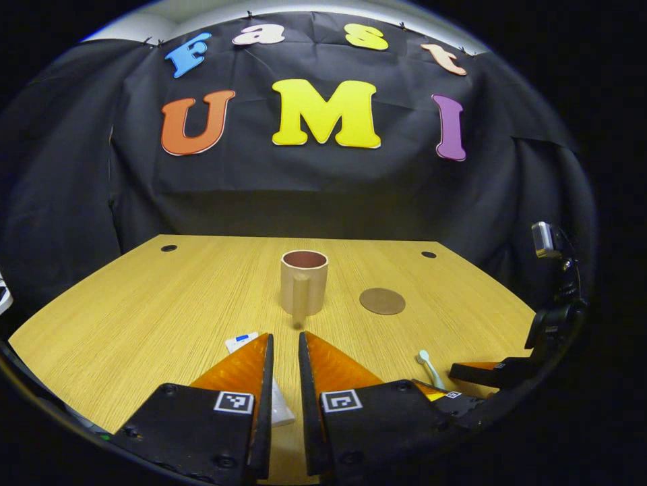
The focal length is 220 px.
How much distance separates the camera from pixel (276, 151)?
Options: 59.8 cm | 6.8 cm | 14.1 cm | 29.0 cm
59.8 cm
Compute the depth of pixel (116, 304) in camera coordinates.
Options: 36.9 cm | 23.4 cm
23.4 cm
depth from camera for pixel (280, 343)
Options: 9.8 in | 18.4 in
9.8 in
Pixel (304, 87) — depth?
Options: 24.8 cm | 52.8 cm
52.8 cm
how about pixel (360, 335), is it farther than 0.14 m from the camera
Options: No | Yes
Yes
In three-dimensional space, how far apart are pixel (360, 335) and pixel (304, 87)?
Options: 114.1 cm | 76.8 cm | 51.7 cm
76.8 cm
